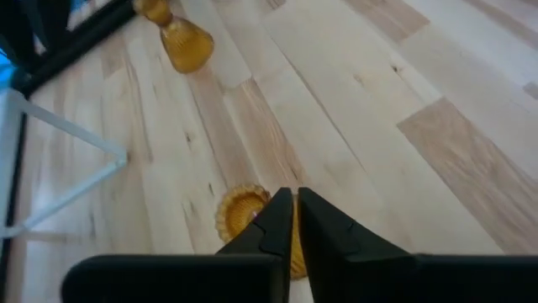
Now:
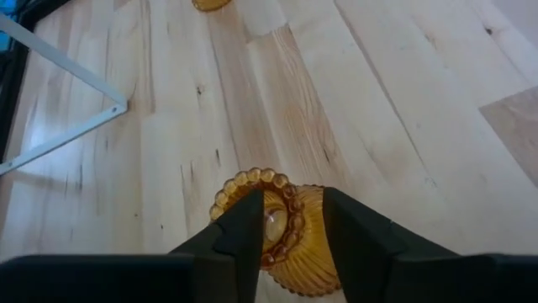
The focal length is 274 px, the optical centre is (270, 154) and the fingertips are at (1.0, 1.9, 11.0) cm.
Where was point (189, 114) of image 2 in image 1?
[183, 159]
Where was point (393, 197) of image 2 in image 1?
[347, 198]
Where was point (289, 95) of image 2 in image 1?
[260, 131]
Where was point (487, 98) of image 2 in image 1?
[400, 116]
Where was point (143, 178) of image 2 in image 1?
[150, 218]
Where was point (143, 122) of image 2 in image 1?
[143, 171]
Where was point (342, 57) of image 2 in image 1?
[297, 98]
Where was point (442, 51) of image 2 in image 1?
[367, 87]
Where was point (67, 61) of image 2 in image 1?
[67, 124]
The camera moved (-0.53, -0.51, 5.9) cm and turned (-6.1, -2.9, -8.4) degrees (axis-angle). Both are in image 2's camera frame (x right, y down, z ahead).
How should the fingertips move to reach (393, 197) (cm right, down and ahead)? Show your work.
Match in image 1: (347, 198)
Lens distortion: small
Without the rotation = (347, 198) rotated by (6.1, 2.9, 8.4) degrees = (356, 181)
Disparity in x = 356 - 393 = -37 px
Pixels from centre = 356 - 270 = 86 px
Depth = (focal length * move right - pixels from centre * move ahead) / disparity = (274 * (-0.53) - 86 * 5.9) / (-37) = (-145.22 - 507.4) / (-37) = -652.62 / (-37) = 17.6 cm
Right of the camera = (x - centre x) * depth / focal length = (393 - 270) * 17.6 / 274 = 7.9 cm
Down from the camera = (y - centre y) * depth / focal length = (197 - 154) * 17.6 / 274 = 2.8 cm
Offset = (right, down, depth) - fingertips = (7.9, 2.8, 17.6) - (1.0, 1.9, 11.0) = (6.9, 0.9, 6.6) cm
Would the fingertips close on that exact spot? no
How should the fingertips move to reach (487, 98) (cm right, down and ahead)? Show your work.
Match in image 1: (400, 116)
Lens distortion: small
Without the rotation = (400, 116) rotated by (6.1, 2.9, 8.4) degrees = (426, 106)
Disparity in x = 426 - 487 = -61 px
Pixels from centre = 426 - 270 = 156 px
Depth = (focal length * move right - pixels from centre * move ahead) / disparity = (274 * (-0.53) - 156 * 5.9) / (-61) = (-145.22 - 920.4) / (-61) = -1065.62 / (-61) = 17.5 cm
Right of the camera: about 14.1 cm
Down from the camera: about -3.6 cm
Offset = (right, down, depth) - fingertips = (14.1, -3.6, 17.5) - (1.0, 1.9, 11.0) = (13.1, -5.5, 6.5) cm
Would the fingertips close on that exact spot? no
